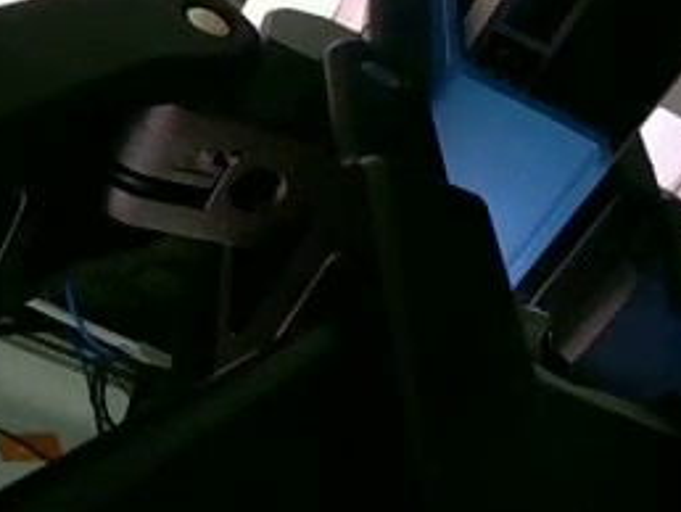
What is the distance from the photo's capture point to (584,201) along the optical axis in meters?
0.133

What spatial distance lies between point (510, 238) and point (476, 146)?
0.59 inches

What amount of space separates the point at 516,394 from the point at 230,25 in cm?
5.4

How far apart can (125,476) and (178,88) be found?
0.046 metres

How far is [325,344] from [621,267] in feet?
0.173

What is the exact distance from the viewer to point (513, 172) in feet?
0.428

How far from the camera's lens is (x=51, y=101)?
0.091 m

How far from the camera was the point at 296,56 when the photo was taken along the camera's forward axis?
4.69 inches

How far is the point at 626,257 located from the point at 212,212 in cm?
5.0

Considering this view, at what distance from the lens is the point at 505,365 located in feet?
0.265

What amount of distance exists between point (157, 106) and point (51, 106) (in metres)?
0.014

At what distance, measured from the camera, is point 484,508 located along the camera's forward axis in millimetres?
69

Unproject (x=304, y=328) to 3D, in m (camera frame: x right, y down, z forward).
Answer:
(-0.003, 0.006, 0.093)

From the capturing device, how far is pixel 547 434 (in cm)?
7.7

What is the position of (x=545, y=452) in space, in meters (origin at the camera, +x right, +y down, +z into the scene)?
(0.015, 0.014, 0.075)

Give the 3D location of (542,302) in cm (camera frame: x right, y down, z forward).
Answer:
(2.6, 0.6, 13.6)

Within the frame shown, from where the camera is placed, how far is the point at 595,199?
0.436 feet

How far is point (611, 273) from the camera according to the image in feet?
0.415
